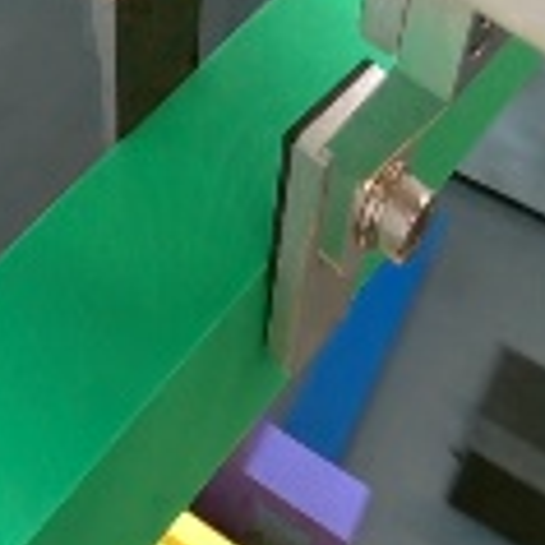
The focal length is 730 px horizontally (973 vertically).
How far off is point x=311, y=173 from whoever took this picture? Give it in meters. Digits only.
0.119
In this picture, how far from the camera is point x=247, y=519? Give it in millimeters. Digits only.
443
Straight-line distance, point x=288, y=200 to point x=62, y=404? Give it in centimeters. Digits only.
4.6
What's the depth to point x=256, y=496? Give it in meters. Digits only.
0.425
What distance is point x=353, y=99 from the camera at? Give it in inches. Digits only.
4.9
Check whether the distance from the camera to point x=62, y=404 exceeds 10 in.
no
